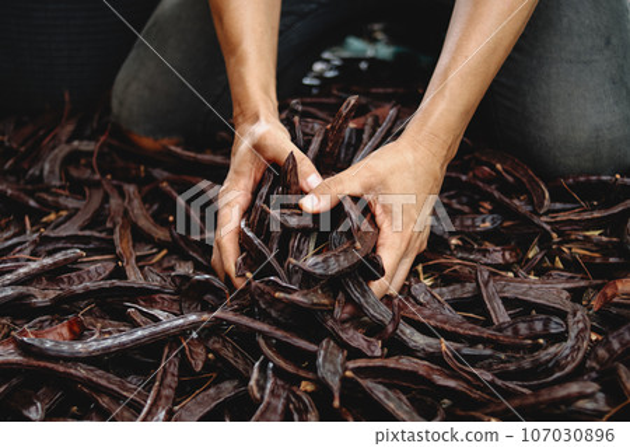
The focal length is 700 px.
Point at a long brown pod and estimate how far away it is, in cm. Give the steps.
Location: (151, 337)
Edges: (20, 345), (314, 345)
Size in pixels = 314 − 20 = 294 px
Real size ≈ 24.0 cm
Distance = focal length × real size / size in pixels = 700 × 24.0 / 294 = 57.1 cm
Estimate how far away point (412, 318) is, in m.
0.609
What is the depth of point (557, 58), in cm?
80.6
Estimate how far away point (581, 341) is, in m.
0.574
